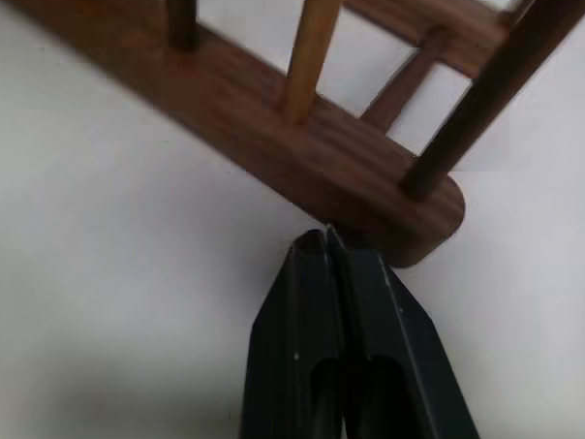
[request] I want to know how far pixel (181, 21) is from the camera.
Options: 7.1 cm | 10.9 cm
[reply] 10.9 cm
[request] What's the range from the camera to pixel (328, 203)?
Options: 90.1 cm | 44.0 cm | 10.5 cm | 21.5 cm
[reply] 10.5 cm
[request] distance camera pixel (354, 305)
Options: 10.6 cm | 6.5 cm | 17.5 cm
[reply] 6.5 cm
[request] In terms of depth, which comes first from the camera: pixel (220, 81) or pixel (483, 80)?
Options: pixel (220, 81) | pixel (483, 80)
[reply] pixel (483, 80)
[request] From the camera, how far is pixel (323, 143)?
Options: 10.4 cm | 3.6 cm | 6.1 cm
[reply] 10.4 cm
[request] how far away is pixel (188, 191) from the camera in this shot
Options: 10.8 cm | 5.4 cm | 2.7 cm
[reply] 10.8 cm
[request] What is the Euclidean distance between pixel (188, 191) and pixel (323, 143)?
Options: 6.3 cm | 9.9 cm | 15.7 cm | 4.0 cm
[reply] 4.0 cm
